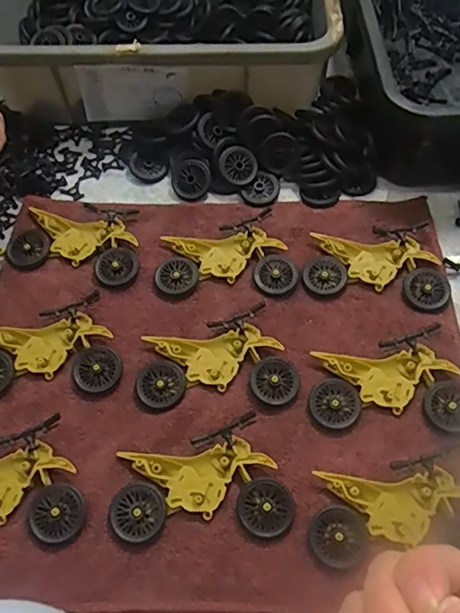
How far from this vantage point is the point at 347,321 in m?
0.44

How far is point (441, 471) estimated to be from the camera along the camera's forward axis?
0.36 meters

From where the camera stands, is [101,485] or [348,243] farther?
[348,243]

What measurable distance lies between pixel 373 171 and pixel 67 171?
309mm

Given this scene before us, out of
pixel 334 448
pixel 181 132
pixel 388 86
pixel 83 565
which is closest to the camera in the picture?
pixel 83 565

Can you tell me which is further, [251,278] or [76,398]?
[251,278]

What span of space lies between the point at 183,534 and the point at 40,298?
0.749ft

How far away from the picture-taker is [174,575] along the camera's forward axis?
13.73 inches

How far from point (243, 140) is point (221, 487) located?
0.32m

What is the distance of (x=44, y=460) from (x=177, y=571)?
0.12 meters

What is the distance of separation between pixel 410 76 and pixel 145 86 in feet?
0.97

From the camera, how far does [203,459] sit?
379 millimetres

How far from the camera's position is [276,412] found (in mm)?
402

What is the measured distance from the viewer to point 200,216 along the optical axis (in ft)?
1.65

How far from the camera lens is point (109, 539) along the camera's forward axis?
1.176 ft

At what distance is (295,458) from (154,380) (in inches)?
4.74

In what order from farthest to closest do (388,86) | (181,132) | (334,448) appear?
(181,132) > (388,86) > (334,448)

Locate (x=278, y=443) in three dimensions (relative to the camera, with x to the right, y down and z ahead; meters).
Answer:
(0.036, 0.100, 0.392)

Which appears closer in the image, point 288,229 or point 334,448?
point 334,448

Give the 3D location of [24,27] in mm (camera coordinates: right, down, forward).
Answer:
(-233, -317, 602)

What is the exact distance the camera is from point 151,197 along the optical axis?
527 millimetres

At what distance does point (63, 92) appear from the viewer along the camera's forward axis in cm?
52.9

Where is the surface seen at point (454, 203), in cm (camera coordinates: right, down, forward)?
(21.1, -9.7, 50.4)
